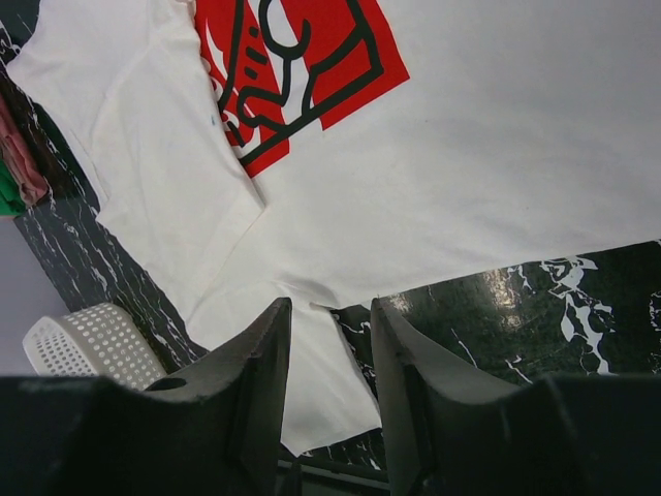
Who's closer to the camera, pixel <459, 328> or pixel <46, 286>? Pixel <459, 328>.
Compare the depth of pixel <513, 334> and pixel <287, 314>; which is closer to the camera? Pixel <287, 314>.
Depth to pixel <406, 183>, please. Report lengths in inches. 9.5 inches.
